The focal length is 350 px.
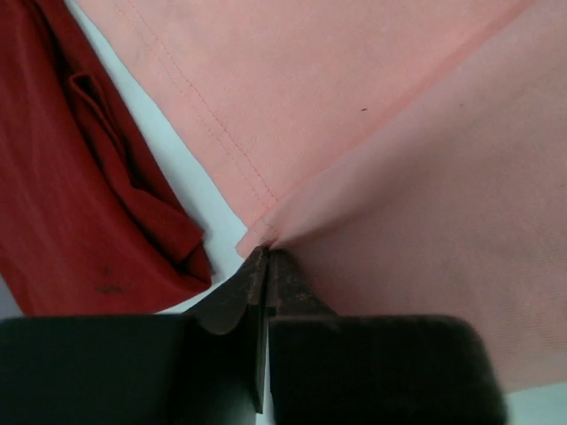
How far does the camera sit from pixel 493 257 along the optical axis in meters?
0.10

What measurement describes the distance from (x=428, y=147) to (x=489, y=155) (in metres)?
0.02

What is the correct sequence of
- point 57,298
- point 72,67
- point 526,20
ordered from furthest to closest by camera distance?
point 57,298 → point 72,67 → point 526,20

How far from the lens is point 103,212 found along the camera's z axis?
0.535 ft

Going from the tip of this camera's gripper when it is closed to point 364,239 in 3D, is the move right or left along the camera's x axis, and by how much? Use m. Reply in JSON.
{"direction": "right", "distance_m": 0.034}

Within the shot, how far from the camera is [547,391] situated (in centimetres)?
10.7

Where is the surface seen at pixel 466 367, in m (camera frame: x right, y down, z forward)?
(0.016, 0.014, 0.031)

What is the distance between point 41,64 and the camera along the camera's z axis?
17.0 centimetres

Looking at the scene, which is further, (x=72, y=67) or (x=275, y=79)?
(x=72, y=67)

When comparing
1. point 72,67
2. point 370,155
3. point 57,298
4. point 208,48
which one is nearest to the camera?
point 370,155

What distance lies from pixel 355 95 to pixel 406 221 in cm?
4.5

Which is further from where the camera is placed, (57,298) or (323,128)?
(57,298)

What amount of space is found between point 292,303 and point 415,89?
0.236ft

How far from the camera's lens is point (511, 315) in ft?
0.34

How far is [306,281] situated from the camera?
5.64 inches

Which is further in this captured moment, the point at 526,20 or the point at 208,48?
the point at 208,48

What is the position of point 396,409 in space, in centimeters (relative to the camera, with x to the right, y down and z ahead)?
(0.9, 1.6, 2.9)

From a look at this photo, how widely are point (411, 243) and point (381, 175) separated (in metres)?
0.03

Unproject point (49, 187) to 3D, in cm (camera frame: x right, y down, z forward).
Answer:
(-12.8, -1.6, 18.6)

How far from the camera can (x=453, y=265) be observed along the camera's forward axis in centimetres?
11.1

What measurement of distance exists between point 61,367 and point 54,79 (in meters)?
0.18

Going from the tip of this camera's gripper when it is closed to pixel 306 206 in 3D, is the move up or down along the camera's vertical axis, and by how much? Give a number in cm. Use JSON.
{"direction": "up", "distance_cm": 2.0}

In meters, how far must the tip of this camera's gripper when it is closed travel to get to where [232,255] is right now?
0.03

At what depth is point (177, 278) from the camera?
0.555 ft

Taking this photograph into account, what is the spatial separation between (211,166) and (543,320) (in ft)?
0.45

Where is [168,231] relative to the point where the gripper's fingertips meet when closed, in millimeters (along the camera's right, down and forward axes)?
(-51, -9, 18)

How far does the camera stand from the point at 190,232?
17.0cm
